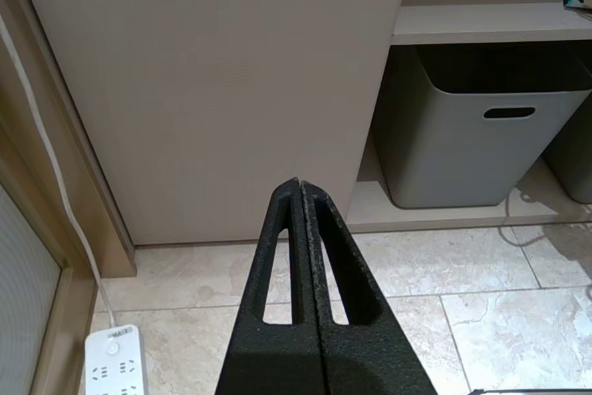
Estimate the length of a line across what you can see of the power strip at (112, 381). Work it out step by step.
Actual size ≈ 9.5 cm
Edges: (85, 383), (145, 380)
Size in the image = sqrt((145 - 85)^2 + (383 - 380)^2) = 60 px
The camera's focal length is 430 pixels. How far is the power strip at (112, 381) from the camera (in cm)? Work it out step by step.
Depth = focal length * actual size / size in the image = 430 * 9.5 / 60 = 68.1 cm
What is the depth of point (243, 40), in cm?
50.2
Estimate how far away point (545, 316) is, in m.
0.77
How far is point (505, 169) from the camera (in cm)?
77.4
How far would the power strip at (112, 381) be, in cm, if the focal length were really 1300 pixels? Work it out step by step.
Depth = focal length * actual size / size in the image = 1300 * 9.5 / 60 = 205.8 cm
